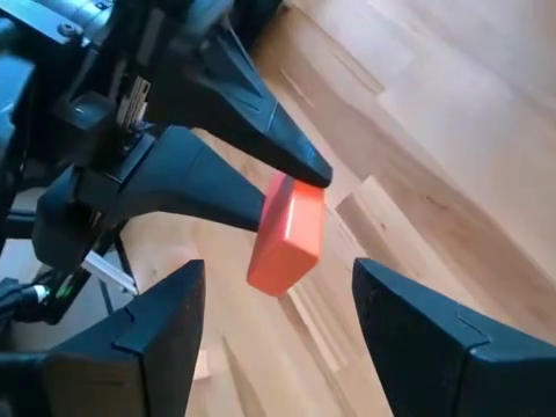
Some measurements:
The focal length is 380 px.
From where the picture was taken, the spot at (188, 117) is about 12.8 cm away.
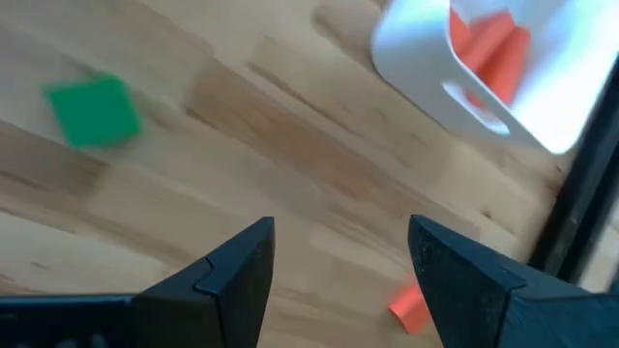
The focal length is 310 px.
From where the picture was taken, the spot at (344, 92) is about 22.8 cm away.
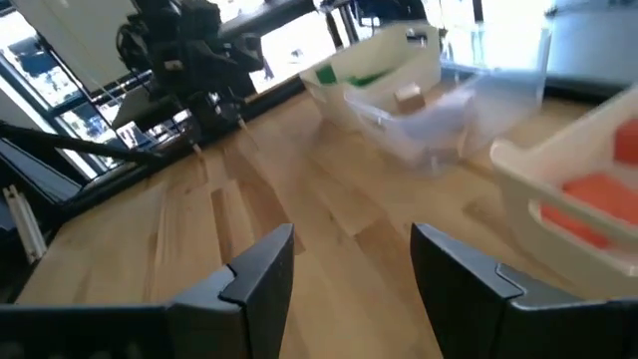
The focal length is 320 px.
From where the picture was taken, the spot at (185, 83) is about 48.3 cm away.
